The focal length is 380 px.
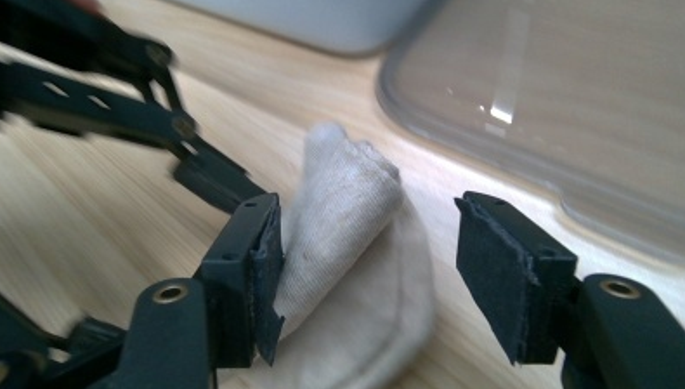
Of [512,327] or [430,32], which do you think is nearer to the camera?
[512,327]

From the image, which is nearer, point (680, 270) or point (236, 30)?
point (680, 270)

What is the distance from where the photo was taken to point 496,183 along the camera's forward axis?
0.15 meters

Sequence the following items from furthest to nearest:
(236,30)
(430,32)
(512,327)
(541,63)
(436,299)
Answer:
(236,30)
(430,32)
(541,63)
(436,299)
(512,327)

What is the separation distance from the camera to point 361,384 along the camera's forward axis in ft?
0.38

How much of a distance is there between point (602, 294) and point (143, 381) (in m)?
0.07

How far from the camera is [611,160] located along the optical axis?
141mm

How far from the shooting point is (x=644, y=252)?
0.406 feet

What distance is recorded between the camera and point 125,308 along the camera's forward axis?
0.15 meters

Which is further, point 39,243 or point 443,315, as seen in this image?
point 39,243

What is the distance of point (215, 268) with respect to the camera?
0.07 m

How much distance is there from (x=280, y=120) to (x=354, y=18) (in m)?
0.06

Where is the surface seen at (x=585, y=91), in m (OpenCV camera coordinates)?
(0.102, -0.043, 0.157)

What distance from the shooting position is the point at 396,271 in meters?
0.12

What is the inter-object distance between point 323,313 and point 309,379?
0.064 ft

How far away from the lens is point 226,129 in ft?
0.63

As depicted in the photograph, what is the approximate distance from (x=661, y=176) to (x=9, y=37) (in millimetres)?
196

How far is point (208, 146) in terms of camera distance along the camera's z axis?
0.13 metres

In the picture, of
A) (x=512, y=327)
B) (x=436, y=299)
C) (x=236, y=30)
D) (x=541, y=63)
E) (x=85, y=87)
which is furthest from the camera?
(x=236, y=30)

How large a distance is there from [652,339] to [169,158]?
0.20 m

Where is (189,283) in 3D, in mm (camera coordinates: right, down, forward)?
(-26, 15, 65)

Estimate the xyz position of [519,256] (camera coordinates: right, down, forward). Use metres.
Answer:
(0.033, 0.012, 0.071)

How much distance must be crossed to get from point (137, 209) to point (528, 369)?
173 mm
